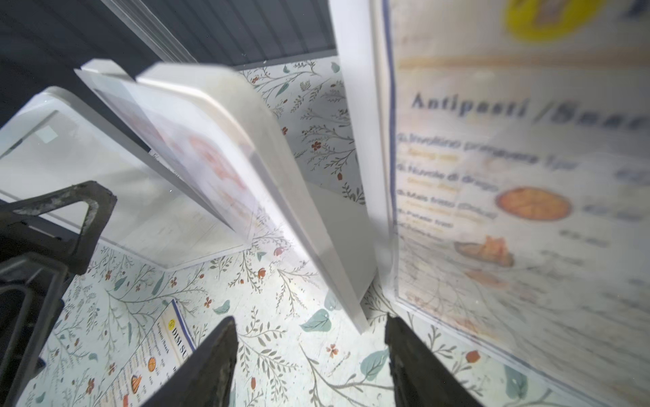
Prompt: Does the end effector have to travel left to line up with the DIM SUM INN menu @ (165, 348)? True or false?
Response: True

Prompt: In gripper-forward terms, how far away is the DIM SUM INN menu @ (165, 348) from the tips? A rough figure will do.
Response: 12 centimeters

